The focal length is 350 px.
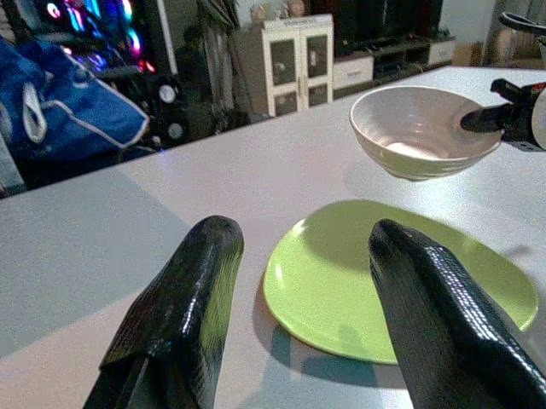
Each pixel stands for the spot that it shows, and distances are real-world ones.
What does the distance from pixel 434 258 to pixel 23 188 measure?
2.414 ft

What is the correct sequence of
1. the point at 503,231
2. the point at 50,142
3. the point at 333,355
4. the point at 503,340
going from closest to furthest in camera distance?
the point at 503,340
the point at 333,355
the point at 503,231
the point at 50,142

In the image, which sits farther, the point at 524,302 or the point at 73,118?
the point at 73,118

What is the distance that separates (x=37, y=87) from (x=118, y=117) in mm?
151

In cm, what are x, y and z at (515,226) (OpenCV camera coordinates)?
(26.1, 2.5, 38.0)

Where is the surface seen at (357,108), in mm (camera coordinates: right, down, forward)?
(94, -111, 405)

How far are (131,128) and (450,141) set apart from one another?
2.156ft

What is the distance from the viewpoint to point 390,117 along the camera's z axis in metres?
0.43

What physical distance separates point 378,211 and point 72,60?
71.0cm

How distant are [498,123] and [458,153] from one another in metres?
0.05

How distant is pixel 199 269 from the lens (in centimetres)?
7.0

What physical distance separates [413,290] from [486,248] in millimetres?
319

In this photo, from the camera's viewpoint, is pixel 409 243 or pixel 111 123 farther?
pixel 111 123

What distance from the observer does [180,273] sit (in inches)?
2.75

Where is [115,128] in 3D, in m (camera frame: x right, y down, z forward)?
(-0.350, -0.164, 0.750)

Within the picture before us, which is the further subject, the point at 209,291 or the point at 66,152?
the point at 66,152

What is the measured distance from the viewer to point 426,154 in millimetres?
409

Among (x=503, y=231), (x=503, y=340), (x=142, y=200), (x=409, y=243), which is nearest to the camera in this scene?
(x=503, y=340)

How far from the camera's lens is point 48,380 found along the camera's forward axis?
0.832ft

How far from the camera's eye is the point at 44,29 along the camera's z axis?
3.286 ft

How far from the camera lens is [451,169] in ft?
1.12

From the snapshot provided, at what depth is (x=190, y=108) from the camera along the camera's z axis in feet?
3.43

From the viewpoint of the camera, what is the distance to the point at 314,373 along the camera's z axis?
24.1cm
